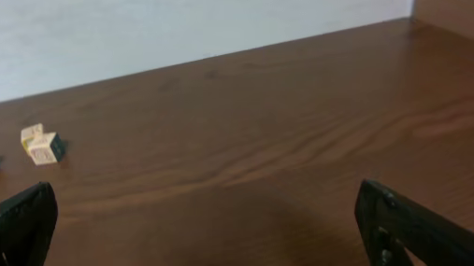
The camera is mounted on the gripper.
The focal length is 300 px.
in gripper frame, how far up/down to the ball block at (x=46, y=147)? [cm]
Move the gripper 15.3 cm down.
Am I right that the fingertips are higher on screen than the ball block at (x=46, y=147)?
No.
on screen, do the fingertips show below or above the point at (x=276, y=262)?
The fingertips appear above the point at (x=276, y=262) in the image.
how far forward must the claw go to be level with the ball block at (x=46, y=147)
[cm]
25.7 cm.
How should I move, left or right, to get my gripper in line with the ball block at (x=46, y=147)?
Left, no doubt.
